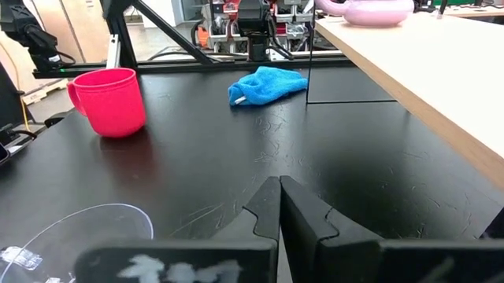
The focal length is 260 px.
How far apart are the jaw tips and the blue cloth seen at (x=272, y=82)? Measure in mm. Answer in a sentence.
=> Right now, the blue cloth is 442 mm from the gripper tips.
Distance and direction, both horizontal and vertical, from the gripper's aim to the red mug? Measure in mm. Answer in a sentence.
=> You point straight at the red mug after moving 220 mm to the left and 0 mm up.
How far in front of the tool tip does the red mug sit along the gripper's axis, ignoring sideways offset? Measure in mm. Answer in a sentence.
=> The fingertips would draw even with the red mug after a forward move of 262 mm.
